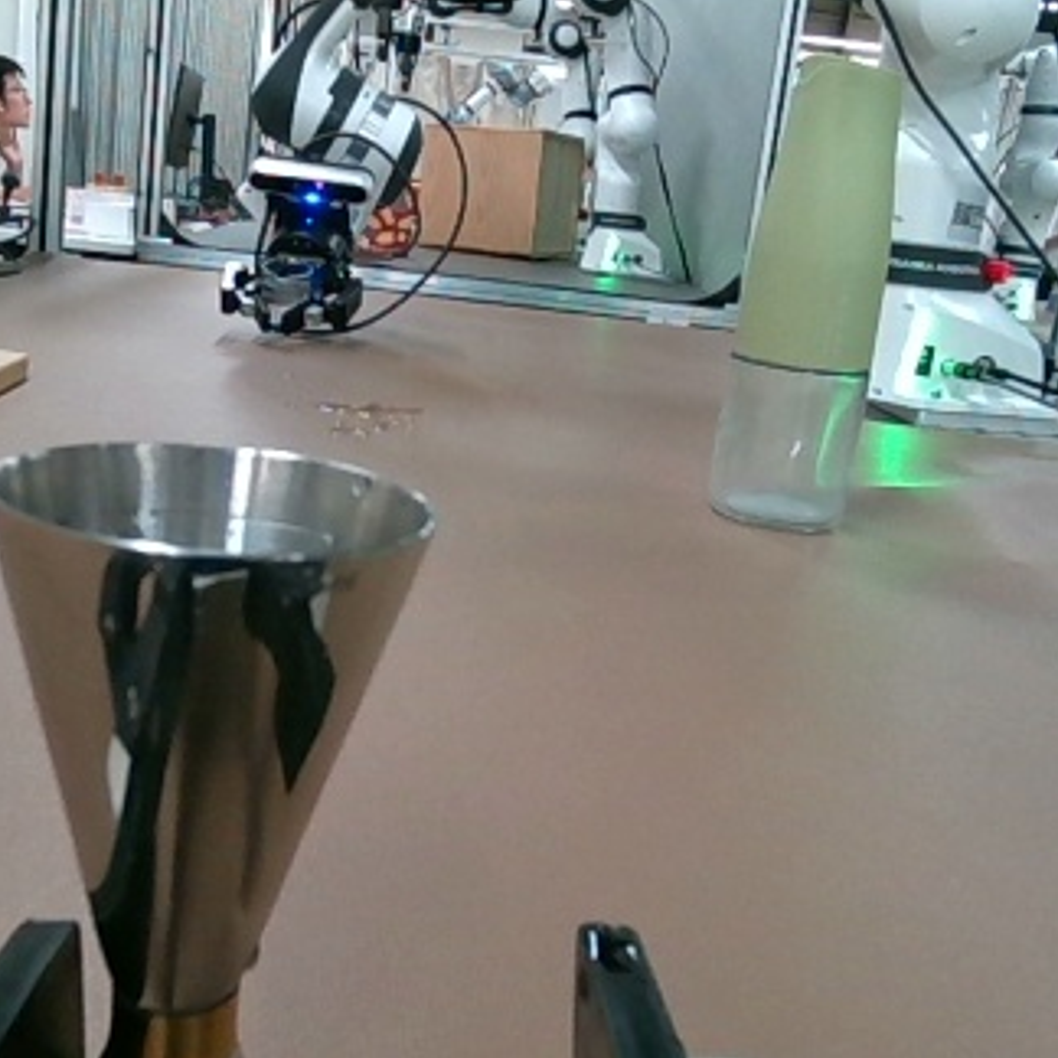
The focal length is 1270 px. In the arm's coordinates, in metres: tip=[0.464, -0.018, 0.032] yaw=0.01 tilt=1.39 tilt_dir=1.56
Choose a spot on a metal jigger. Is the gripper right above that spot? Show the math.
Metal jigger: at (207, 599)
Going straight down, the gripper lands at: (331, 978)
Offset right in the picture ≈ -0.014 m
Offset up in the picture ≈ -0.035 m (as if seen from straight overhead; perspective puts the point's pixel above the landing spot)
Picture right, in the arm's axes = (cos(yaw), sin(yaw)) = (cos(0.01), sin(0.01)) = (1.000, 0.010)
Picture up, in the arm's axes = (-sin(yaw), cos(yaw)) = (-0.010, 1.000)
Move = offset right * picture right + offset up * picture up = -0.014 * (1.000, 0.010) + (-0.035) * (-0.010, 1.000) = (-0.014, -0.035) m
New position = tip + move = (0.464, -0.018) + (-0.014, -0.035) = (0.450, -0.053) m
Length of the move = sqrt((-0.014)^2 + (-0.035)^2) = 0.038 m
Lined up (within 0.02 m)? 0.038 >= 0.02, so no
